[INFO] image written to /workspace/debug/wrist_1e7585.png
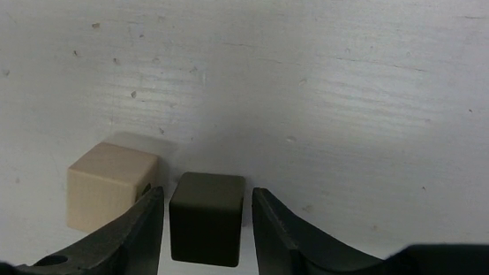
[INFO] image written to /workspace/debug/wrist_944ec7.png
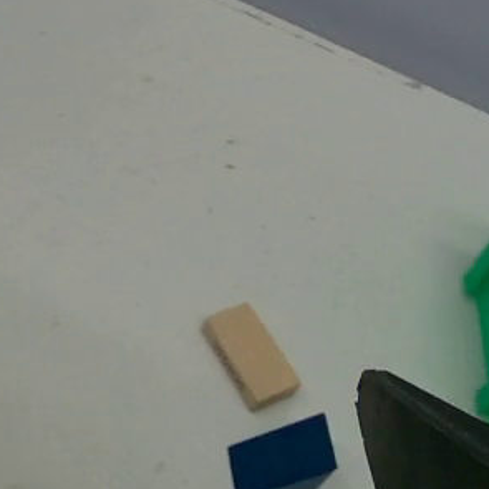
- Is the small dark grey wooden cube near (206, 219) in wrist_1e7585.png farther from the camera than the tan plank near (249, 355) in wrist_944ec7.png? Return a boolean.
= false
